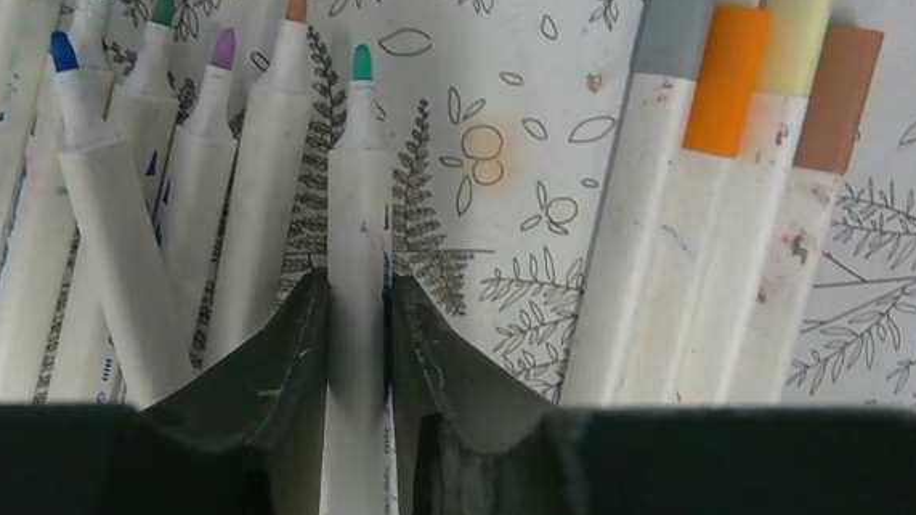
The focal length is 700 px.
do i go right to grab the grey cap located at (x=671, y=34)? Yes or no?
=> Yes.
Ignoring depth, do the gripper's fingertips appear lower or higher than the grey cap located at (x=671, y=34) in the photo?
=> Lower.
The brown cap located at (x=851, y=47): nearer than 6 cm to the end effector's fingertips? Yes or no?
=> No.
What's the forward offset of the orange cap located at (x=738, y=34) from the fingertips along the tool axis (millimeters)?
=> About 36 mm.
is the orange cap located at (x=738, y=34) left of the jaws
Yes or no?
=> No.
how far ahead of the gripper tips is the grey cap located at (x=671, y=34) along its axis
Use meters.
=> About 0.036 m.
